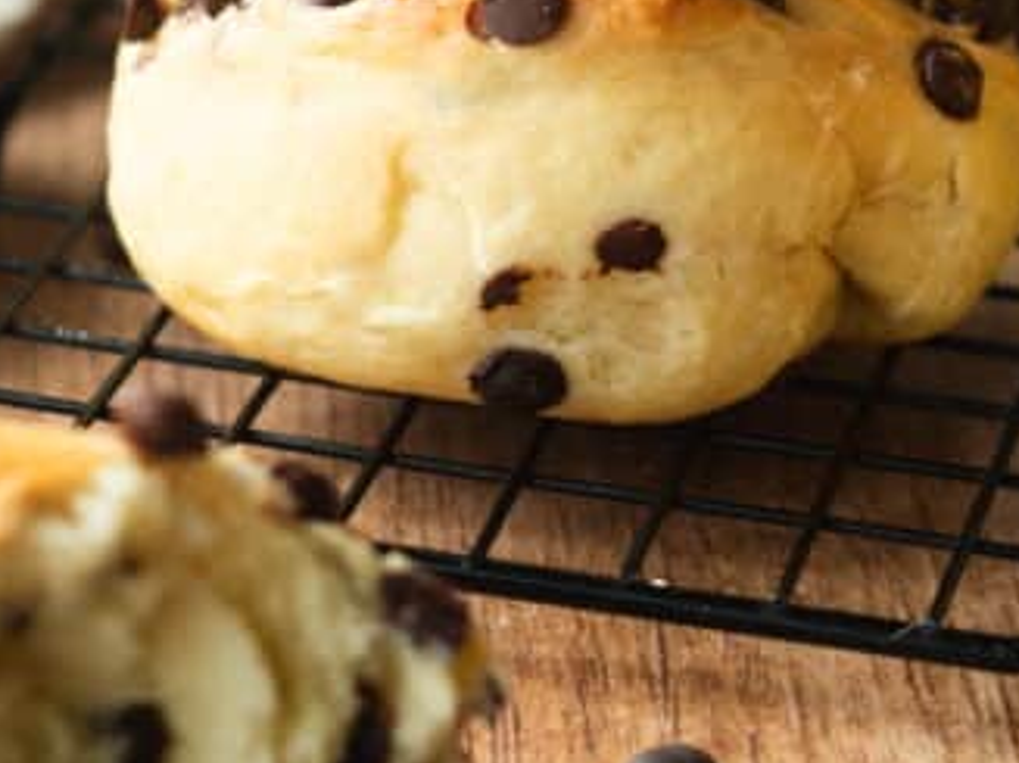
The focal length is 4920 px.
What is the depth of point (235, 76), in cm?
49.1
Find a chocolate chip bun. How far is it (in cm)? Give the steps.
Position in the image: (578, 82)
Edge pixels: (110, 119), (1017, 63)
Apparent size = √((1017 − 110)² + (119 − 63)²) = 909 px
Real size ≈ 9.0 cm
Distance from the camera = focal length × real size / apparent size = 4920 × 9.0 / 909 = 48.7 cm
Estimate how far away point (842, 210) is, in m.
0.488
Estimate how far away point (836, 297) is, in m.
0.494
